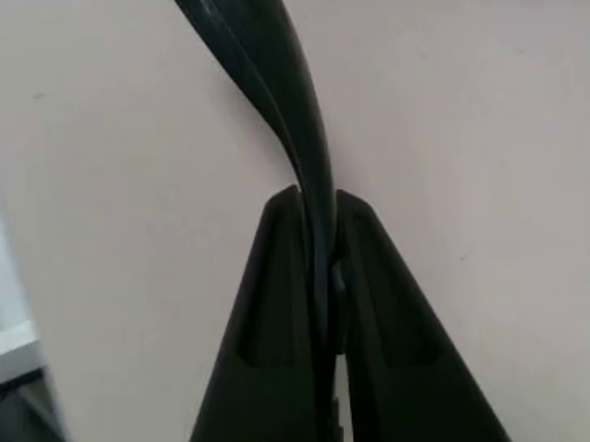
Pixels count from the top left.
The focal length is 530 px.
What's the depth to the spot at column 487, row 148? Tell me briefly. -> The distance from the camera to the spot at column 487, row 148 is 18.1 cm.
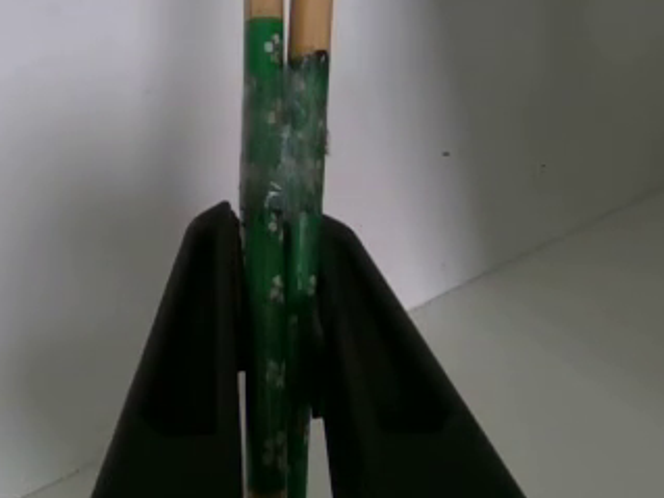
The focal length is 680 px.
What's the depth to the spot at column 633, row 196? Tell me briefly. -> The distance from the camera to the spot at column 633, row 196 is 32.9 cm.
